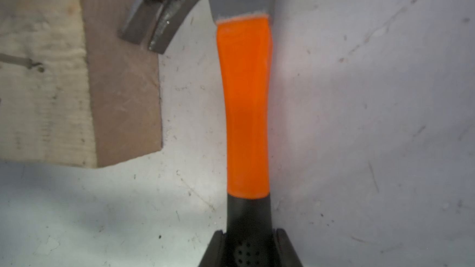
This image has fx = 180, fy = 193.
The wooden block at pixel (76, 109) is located 98 mm from the end effector's fingertips.
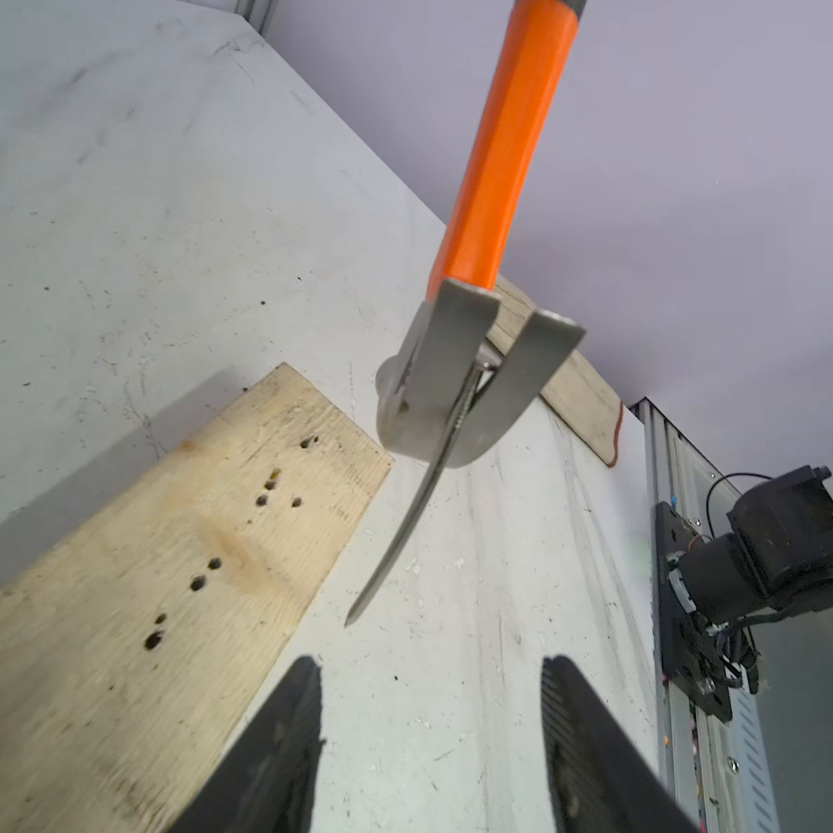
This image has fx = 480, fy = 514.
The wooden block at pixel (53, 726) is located 115 mm from the end effector's fingertips.
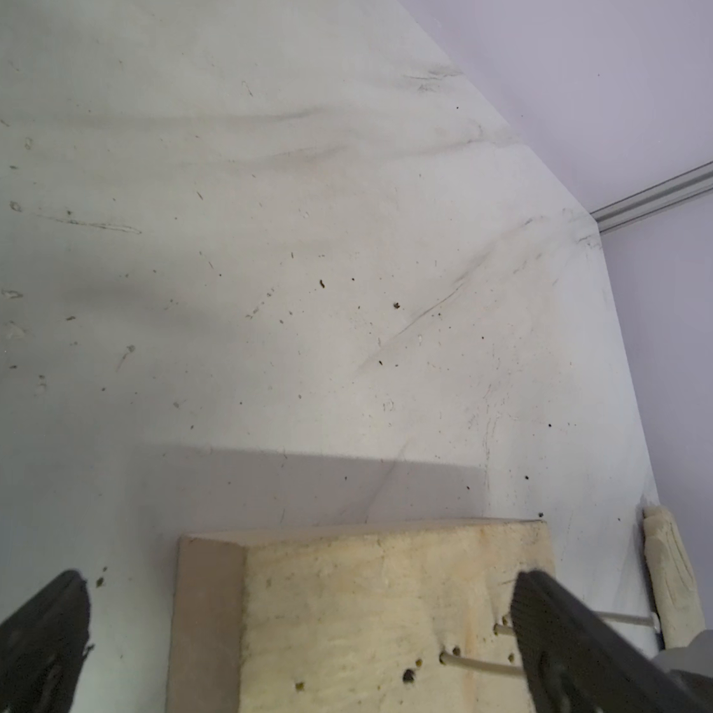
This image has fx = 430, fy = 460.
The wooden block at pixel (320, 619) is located 38 mm from the end effector's fingertips.
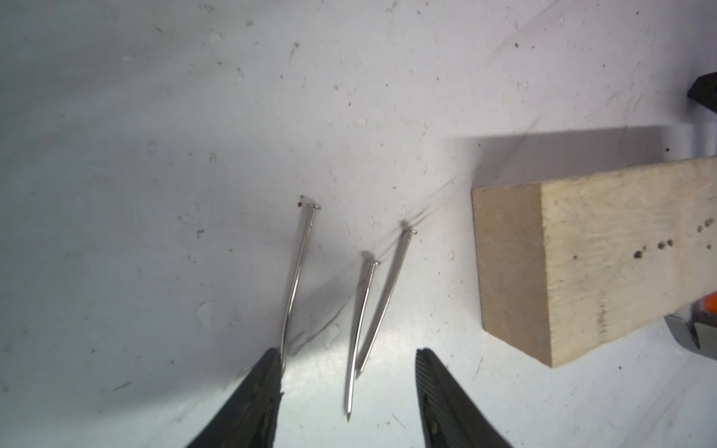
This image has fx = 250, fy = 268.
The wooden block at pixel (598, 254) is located 126 mm from the end effector's fingertips.
